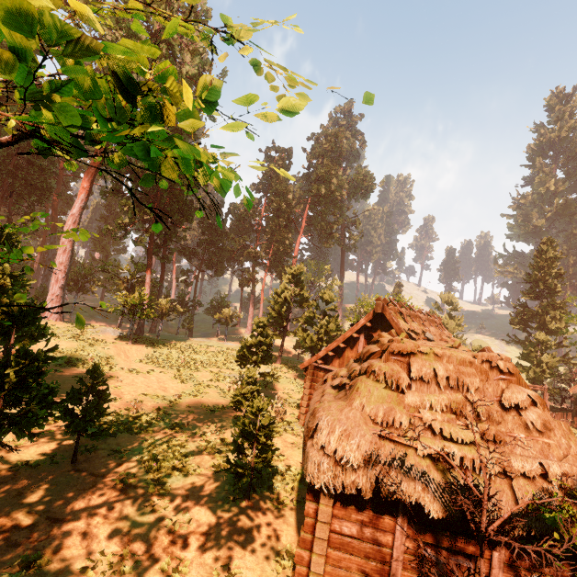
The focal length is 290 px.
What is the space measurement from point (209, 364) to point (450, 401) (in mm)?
25806

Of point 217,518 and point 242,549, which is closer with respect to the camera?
point 242,549

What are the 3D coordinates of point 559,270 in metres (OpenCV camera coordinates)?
(39.39, -2.60, 42.84)

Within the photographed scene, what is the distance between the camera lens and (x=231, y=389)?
23.3 m

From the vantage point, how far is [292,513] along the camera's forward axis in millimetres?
10215

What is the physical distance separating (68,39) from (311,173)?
64.5 m

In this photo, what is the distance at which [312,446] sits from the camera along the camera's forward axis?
274 inches

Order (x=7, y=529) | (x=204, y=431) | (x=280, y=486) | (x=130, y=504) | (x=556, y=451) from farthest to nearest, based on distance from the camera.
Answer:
(x=204, y=431) → (x=280, y=486) → (x=130, y=504) → (x=7, y=529) → (x=556, y=451)

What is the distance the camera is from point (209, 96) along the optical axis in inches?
124

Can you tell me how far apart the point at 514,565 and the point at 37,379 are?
12.7 meters

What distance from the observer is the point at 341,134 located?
5842 cm

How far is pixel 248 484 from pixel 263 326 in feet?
38.8

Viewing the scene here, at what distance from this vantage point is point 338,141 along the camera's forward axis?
5816cm

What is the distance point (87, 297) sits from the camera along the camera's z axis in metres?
64.4

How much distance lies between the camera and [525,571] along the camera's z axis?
6213 millimetres

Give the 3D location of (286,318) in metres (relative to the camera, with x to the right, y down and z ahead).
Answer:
(-0.28, 3.46, 33.98)

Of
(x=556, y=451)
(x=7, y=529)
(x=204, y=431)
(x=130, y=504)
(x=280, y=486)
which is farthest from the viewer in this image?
(x=204, y=431)

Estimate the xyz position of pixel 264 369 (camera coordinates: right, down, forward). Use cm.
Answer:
(-243, 808, 2912)

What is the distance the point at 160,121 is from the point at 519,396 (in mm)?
9284

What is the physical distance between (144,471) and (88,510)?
2.22 m

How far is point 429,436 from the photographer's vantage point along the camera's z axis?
6846 millimetres

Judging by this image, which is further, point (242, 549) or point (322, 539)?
point (242, 549)

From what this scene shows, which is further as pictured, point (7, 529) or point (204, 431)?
point (204, 431)
